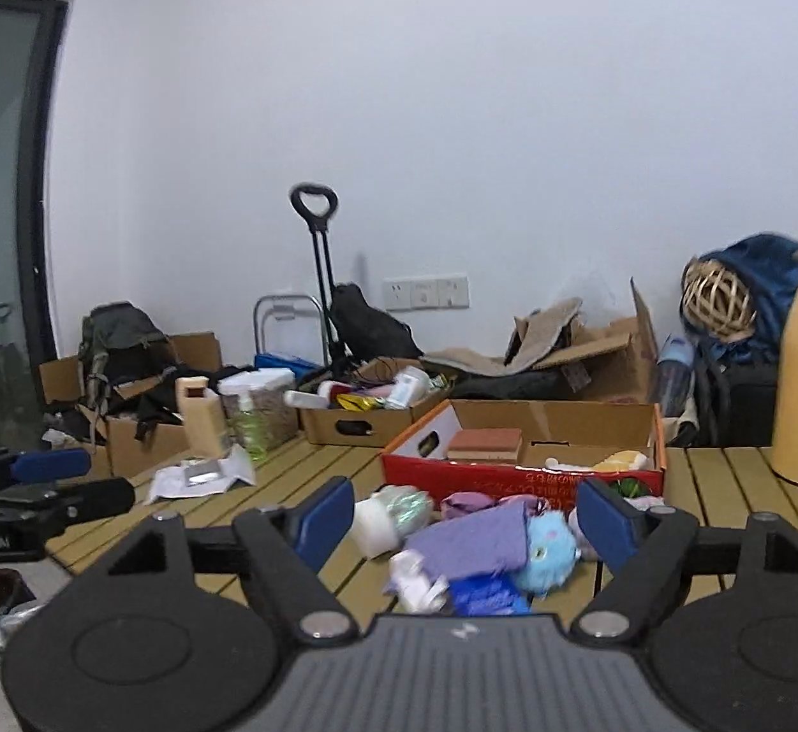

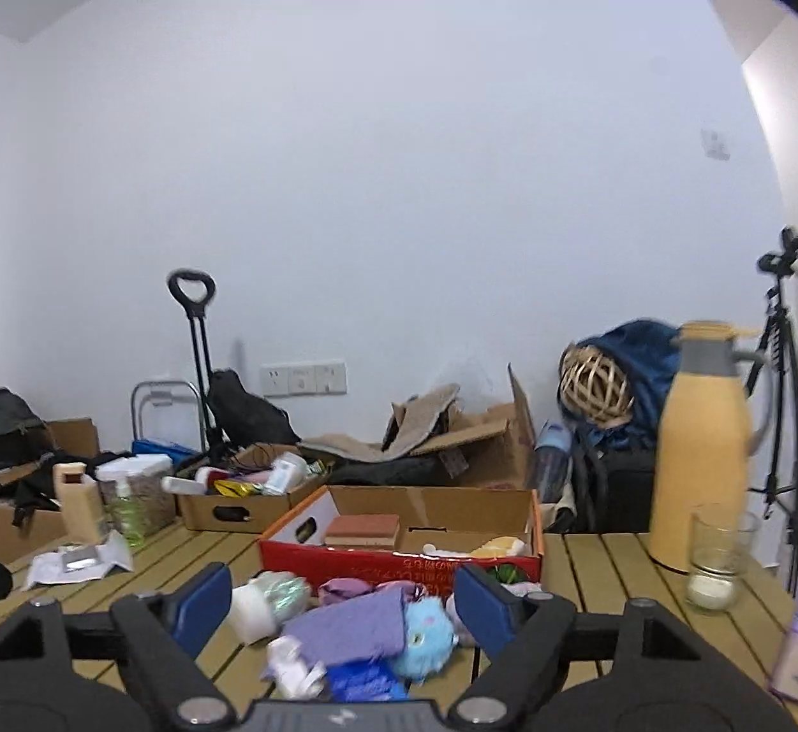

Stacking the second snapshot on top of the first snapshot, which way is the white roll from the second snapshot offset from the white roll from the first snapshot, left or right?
left
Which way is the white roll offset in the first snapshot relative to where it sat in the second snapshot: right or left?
right
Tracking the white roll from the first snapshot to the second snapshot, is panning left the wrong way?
no
